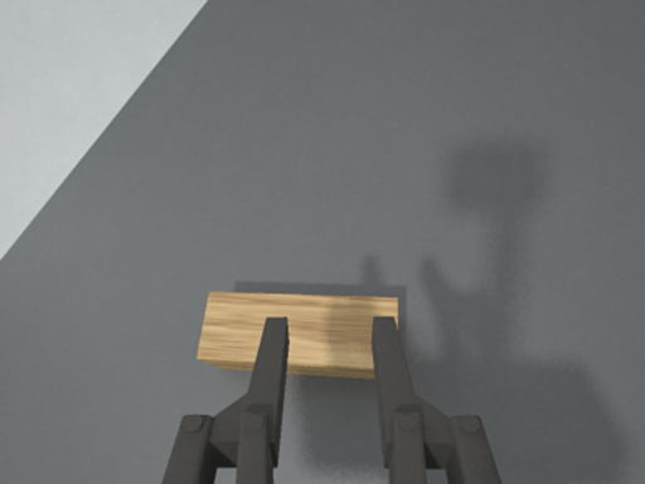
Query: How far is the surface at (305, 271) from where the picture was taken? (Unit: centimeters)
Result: 33.1 centimeters
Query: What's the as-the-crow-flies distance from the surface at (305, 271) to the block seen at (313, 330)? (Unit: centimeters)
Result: 7.3 centimeters
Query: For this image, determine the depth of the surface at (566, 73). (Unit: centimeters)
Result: 36.7 centimeters
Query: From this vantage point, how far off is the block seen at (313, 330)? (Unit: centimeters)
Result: 26.6 centimeters
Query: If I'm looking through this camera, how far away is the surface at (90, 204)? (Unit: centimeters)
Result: 38.9 centimeters
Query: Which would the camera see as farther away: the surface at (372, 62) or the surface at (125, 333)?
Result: the surface at (372, 62)
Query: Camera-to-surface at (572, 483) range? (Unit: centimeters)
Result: 25.2 centimeters
